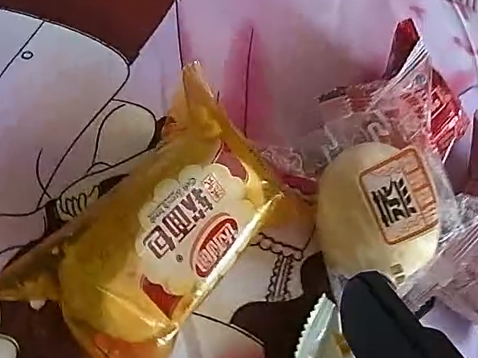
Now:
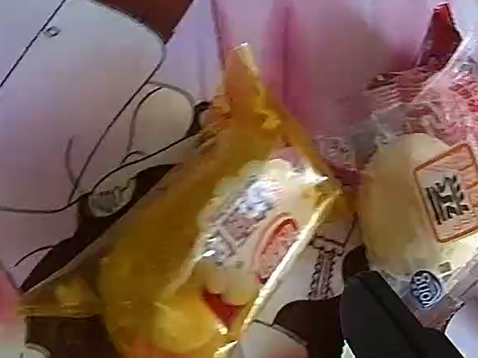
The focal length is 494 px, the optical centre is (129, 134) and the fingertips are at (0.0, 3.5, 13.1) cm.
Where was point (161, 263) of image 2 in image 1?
[105, 255]
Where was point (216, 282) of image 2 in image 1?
[156, 274]
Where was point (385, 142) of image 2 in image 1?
[331, 149]
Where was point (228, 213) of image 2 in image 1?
[168, 212]
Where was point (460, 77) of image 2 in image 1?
[411, 86]
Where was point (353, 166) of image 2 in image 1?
[303, 173]
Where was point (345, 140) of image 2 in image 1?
[296, 149]
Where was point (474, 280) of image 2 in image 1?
[433, 283]
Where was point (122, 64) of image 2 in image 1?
[89, 83]
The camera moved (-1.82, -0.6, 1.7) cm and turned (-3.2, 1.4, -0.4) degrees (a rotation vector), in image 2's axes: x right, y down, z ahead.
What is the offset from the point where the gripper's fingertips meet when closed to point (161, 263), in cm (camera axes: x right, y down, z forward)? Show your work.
Match in image 1: (105, 255)
Lens distortion: small
Corrected for the turn = (105, 255) rotated by (3.2, -1.4, 0.4) degrees = (93, 226)
Parallax in x = 93 − 161 = -68 px
Pixels from centre = 93 − 129 = -36 px
Depth = (focal length × move right − pixels from centre × move ahead) / parallax = (494 × (-1.82) − (-36) × 1.7) / (-68) = (-899.08 − (-61.2)) / (-68) = -837.88 / (-68) = 12.3 cm
Right of the camera = (x − centre x) × depth / focal length = (161 − 129) × 12.3 / 494 = 0.8 cm
Down from the camera = (y − centre y) × depth / focal length = (263 − 134) × 12.3 / 494 = 3.2 cm
From the fingertips = (right, down, depth) − fingertips = (0.8, 3.2, 12.3) − (0.0, 3.5, 13.1) = (0.8, -0.3, -0.8) cm
If I closed now, would that point be between the fingertips? yes
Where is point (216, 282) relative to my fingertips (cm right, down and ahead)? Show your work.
Match in image 1: (156, 274)
Lens distortion: small
Corrected for the turn = (156, 274) rotated by (3.2, -1.4, 0.4) degrees = (143, 245)
Parallax in x = 143 − 216 = -73 px
Pixels from centre = 143 − 129 = 14 px
Depth = (focal length × move right − pixels from centre × move ahead) / parallax = (494 × (-1.82) − 14 × 1.7) / (-73) = (-899.08 − 23.8) / (-73) = -922.88 / (-73) = 12.6 cm
Right of the camera = (x − centre x) × depth / focal length = (216 − 129) × 12.6 / 494 = 2.2 cm
Down from the camera = (y − centre y) × depth / focal length = (282 − 134) × 12.6 / 494 = 3.8 cm
From the fingertips = (right, down, depth) − fingertips = (2.2, 3.8, 12.6) − (0.0, 3.5, 13.1) = (2.2, 0.3, -0.5) cm
If I closed now, would that point be between the fingertips? maybe
